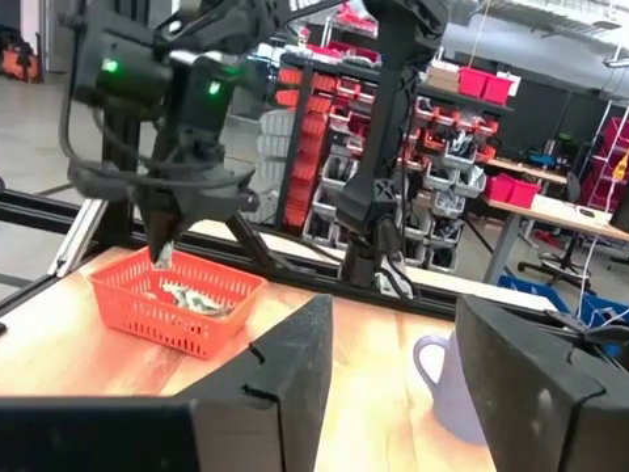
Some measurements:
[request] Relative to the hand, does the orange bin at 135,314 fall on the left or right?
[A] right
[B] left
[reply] B
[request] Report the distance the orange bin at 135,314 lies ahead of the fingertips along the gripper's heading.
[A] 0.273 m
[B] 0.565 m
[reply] A
